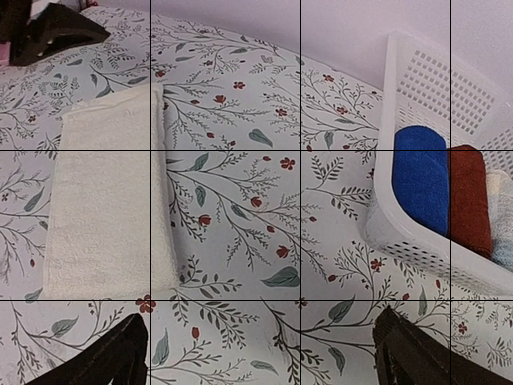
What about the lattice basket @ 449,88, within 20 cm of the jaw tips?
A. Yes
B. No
B. No
